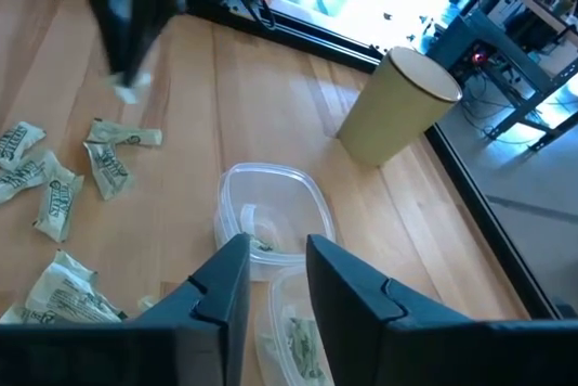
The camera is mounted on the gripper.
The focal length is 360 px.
I'm curious how wide the packet seen at [114, 178] is. Use centimetres. Just the number. 2.2
What's the actual width across the beige cup seen at [411, 91] (centimetres)? Just the number. 8.1
What would a ruler say the beige cup seen at [411, 91] is, lengthwise (centimetres)? Just the number. 14.0
